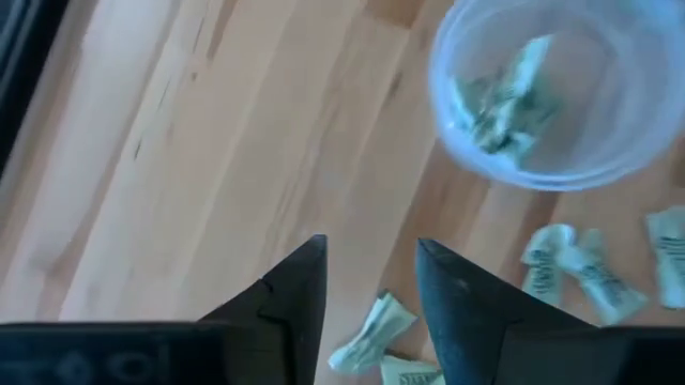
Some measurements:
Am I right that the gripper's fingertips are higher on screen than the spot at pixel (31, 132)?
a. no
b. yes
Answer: a
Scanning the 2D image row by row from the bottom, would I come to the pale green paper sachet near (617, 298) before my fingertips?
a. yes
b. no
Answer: a
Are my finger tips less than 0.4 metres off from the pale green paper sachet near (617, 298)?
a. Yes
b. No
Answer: a
